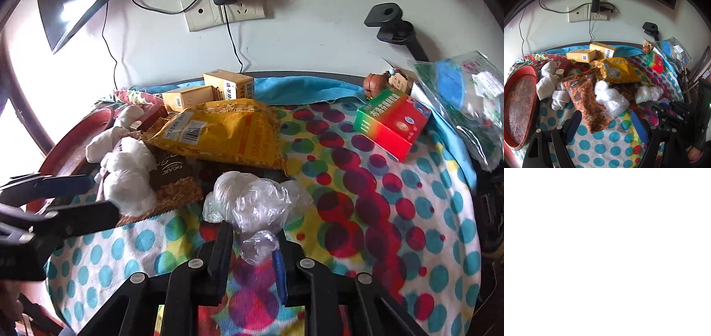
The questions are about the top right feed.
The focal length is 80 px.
- What margin of depth does the dark red box at (565, 68) have over the brown snack pouch at (586, 102)? Answer in a sentence.
- The front-to-back separation from the brown snack pouch at (586, 102) back to the dark red box at (565, 68) is 2.5 inches.
- Estimate how far from the lens the yellow snack bag at (618, 70) is. Answer in a sentence.
- The photo places the yellow snack bag at (618, 70) at a depth of 7.3 inches.
- Tell me how far it is between the white plastic wad at (610, 95) and the dark red box at (565, 68). Answer in a sentence.
- The white plastic wad at (610, 95) and the dark red box at (565, 68) sit about 6.4 inches from each other.
- I'd like to know which is nearer the camera: the white plastic wad at (610, 95) or the surface at (629, 85). Answer in a sentence.
- Out of the white plastic wad at (610, 95) and the surface at (629, 85), closest to the camera is the white plastic wad at (610, 95).
- Work out how far the surface at (617, 123) is from the camera's viewpoint. Answer in a sentence.
- The depth at the surface at (617, 123) is 6.5 inches.
- How far away does the surface at (647, 118) sit from the point where this was shot? Answer in a sentence.
- The distance from the camera to the surface at (647, 118) is 6.9 inches.
- Depth check: is the surface at (647, 77) in front of the surface at (563, 73) from the camera's point of view? Write 1 for yes and 0 for no.
- 0
